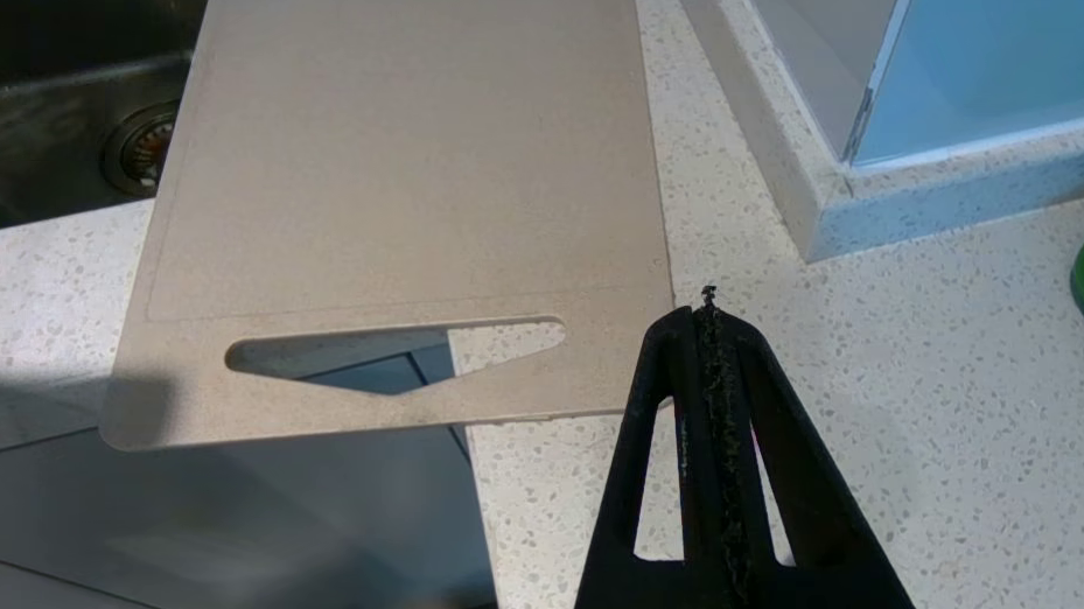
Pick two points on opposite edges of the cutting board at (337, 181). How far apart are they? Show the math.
Physical span ≈ 24.5 cm
Endpoints: (159, 195), (655, 158)
Span in pixels = √((655 − 159)² + (195 − 158)²) = 497 px
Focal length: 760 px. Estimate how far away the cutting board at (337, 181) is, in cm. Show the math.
Depth = focal length × physical span ÷ span in pixels = 760 × 24.5 ÷ 497 = 37.5 cm
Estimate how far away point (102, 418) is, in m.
0.32
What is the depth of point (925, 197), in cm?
32.7
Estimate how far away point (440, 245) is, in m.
0.35
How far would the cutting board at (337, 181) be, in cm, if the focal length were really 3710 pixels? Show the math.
Depth = focal length × physical span ÷ span in pixels = 3710 × 24.5 ÷ 497 = 182.9 cm
